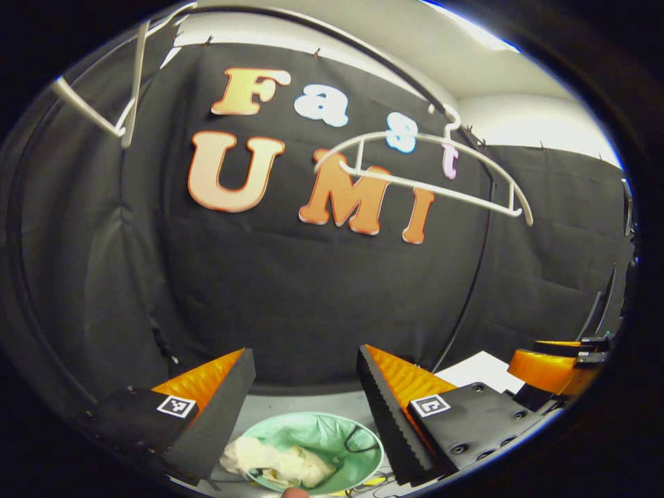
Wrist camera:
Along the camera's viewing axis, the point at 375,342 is 91.1 centimetres out.
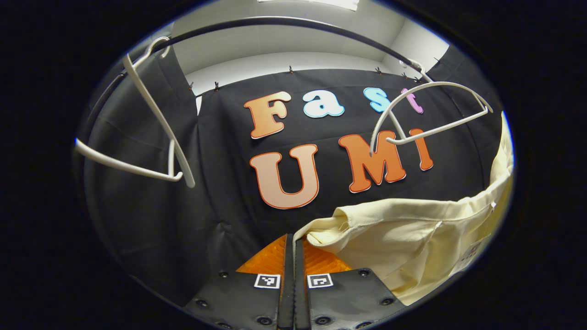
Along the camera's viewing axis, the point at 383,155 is 60.7 centimetres out.
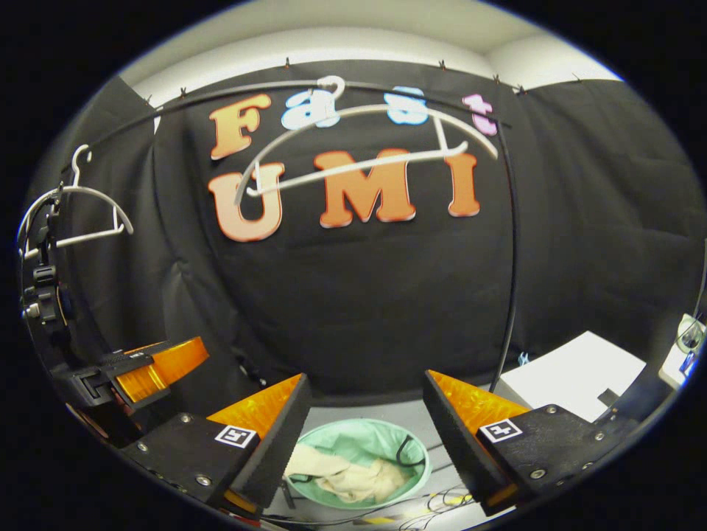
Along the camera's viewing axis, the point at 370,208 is 80.0 centimetres out.
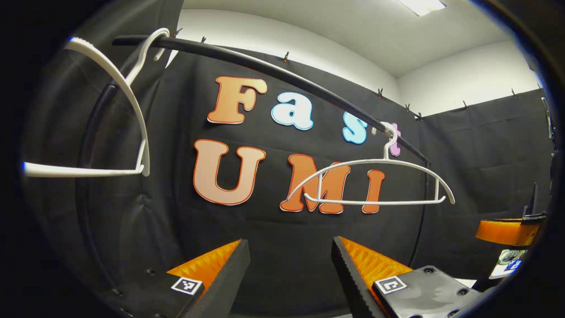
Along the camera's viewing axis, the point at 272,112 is 85.2 centimetres out.
